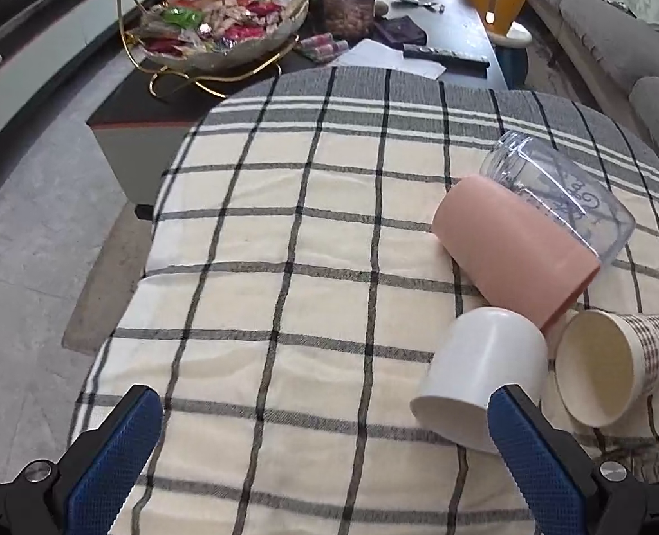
between the spot at (360, 112) and the spot at (505, 261) which is further from camera
Tell me briefly. -> The spot at (360, 112) sits farther back.
between the spot at (358, 523) and the spot at (185, 343) which is further from camera
Tell me briefly. -> The spot at (185, 343) sits farther back.
between the spot at (638, 377) and the spot at (113, 489) which is further from camera
Tell me briefly. -> The spot at (638, 377) sits farther back.
I want to know how far the spot at (147, 483) is from the camera. Answer in centimeters. Tell me briefly. -> Depth: 19.6 cm.
If I drew a straight line from the spot at (147, 483) to the spot at (638, 377), how long would it be in centimeters? Tell me briefly. -> Roughly 29.5 cm in a straight line.
